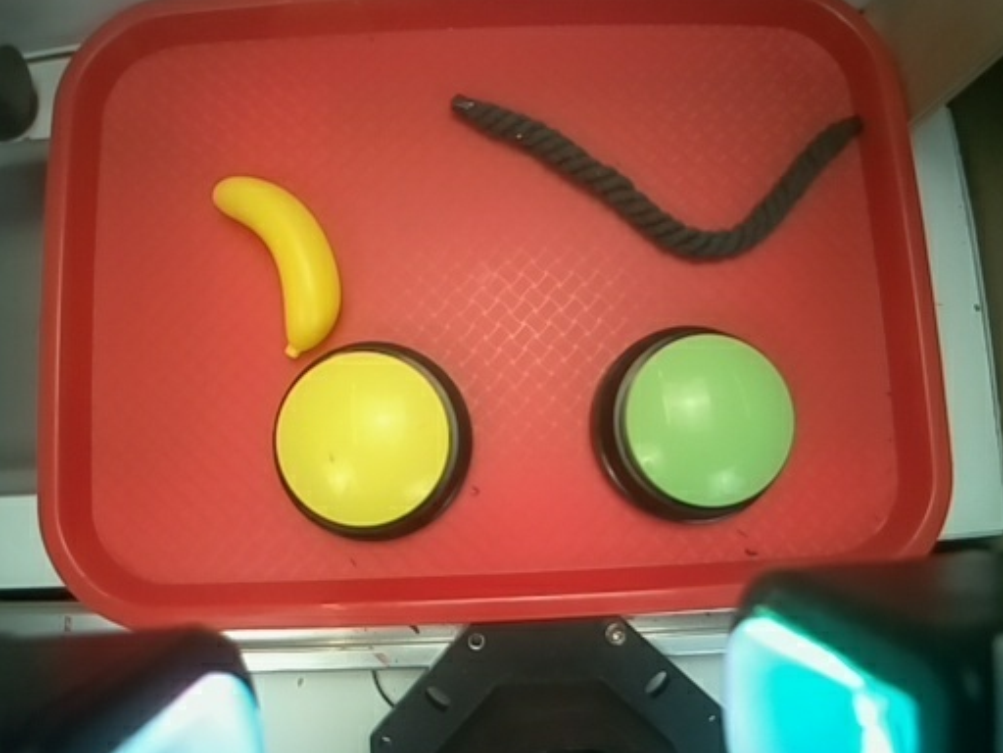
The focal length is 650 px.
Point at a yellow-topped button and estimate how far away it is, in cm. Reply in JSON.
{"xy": [367, 442], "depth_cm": 25.9}
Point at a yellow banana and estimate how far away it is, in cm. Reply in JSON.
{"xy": [292, 253], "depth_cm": 28.5}
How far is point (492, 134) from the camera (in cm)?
31.1
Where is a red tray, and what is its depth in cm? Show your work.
Location: (490, 546)
Edge pixels: (44, 316), (927, 282)
Size in pixels = √((927 − 44)² + (316 − 282)²) = 884 px
Real size ≈ 41.5 cm
Distance = focal length × real size / size in pixels = 650 × 41.5 / 884 = 30.5 cm
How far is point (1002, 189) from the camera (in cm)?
30.6
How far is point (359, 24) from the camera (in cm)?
31.6
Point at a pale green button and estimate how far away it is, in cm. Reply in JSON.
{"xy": [706, 420], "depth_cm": 26.7}
